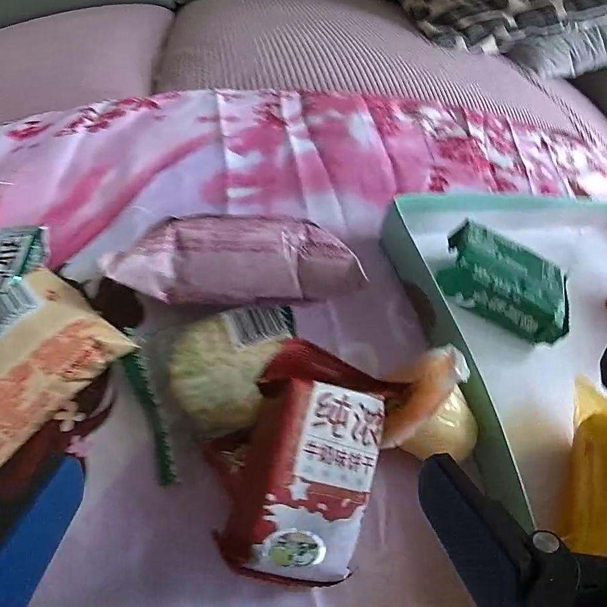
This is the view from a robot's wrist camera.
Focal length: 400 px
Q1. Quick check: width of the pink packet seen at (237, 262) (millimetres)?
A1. 37 millimetres

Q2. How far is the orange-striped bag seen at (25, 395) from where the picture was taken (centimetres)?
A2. 13.6 centimetres

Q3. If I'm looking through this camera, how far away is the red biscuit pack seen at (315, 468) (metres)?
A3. 0.120 metres

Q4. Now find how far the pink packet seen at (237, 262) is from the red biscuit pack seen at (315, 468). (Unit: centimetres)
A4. 8.1 centimetres

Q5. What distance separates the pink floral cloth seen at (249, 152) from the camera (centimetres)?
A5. 25.0 centimetres

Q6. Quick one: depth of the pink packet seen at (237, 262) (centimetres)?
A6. 15.2 centimetres

